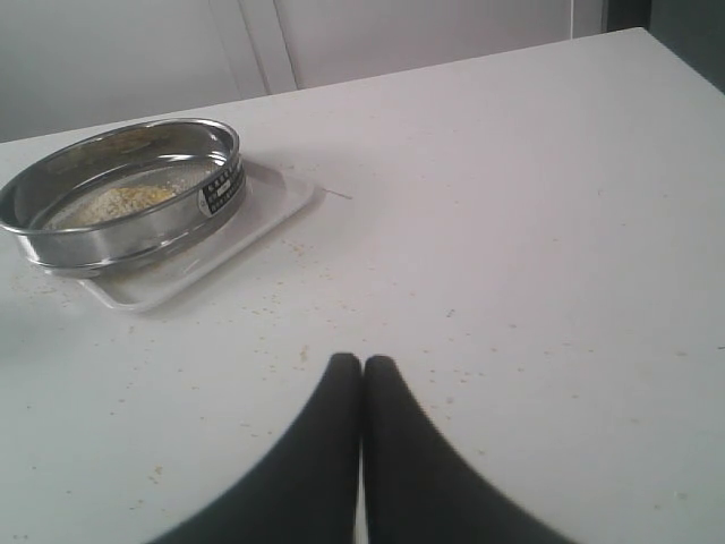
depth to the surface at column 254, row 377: 34.3 centimetres
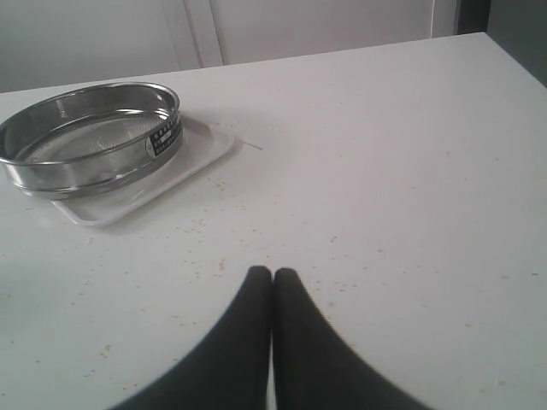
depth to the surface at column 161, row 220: 40.6 centimetres
